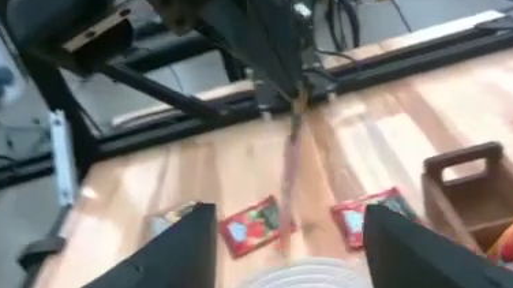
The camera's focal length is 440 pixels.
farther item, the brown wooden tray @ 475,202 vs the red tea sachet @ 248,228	the red tea sachet
